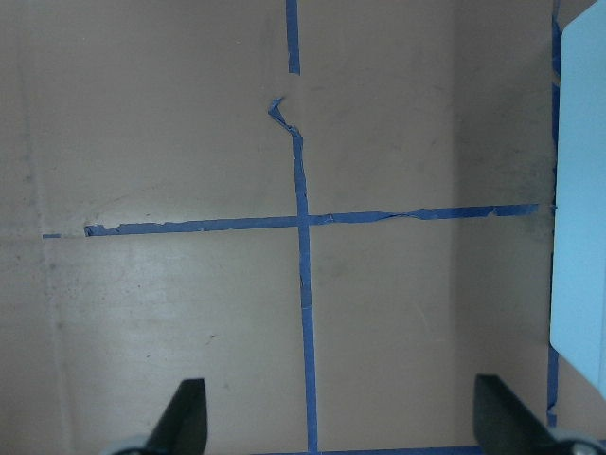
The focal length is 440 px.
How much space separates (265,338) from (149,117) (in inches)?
9.38

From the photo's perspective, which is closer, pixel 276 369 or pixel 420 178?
pixel 420 178

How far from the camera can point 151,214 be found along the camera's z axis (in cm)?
41.7

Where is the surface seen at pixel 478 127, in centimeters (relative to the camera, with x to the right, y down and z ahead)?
(15.6, -8.9, 40.1)

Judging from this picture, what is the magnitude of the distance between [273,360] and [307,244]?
122 mm

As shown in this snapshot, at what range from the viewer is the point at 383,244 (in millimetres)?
417

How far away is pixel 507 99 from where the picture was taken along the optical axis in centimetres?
39.7

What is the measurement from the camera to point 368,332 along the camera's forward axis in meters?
0.428

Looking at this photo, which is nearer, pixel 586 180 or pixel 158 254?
pixel 586 180

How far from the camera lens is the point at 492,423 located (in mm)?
131

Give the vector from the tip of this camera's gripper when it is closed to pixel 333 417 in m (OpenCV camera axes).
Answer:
(0.014, 0.134, 0.281)

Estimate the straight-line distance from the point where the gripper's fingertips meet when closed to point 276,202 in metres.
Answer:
0.270

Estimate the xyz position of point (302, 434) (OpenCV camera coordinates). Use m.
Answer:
(-0.006, 0.213, 0.444)

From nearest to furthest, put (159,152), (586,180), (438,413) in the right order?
(586,180) → (159,152) → (438,413)

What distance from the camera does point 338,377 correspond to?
43.5 cm

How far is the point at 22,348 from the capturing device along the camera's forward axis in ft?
1.436

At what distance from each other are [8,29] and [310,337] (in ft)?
1.319

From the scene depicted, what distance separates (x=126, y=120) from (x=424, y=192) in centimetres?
28.6

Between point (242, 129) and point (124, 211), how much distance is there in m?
0.138

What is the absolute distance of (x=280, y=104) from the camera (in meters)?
0.402

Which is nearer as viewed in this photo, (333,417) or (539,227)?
(539,227)

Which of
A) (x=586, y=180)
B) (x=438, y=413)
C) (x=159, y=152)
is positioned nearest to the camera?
(x=586, y=180)

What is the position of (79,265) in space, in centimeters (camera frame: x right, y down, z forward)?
(-22.4, 4.0, 42.5)

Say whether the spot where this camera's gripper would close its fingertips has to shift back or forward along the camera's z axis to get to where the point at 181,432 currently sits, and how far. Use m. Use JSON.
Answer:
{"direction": "back", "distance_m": 0.043}

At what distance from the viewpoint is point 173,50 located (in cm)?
39.7

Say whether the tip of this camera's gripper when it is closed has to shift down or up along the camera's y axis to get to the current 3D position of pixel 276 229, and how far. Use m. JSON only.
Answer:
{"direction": "up", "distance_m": 0.055}

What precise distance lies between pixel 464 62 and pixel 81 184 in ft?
1.221
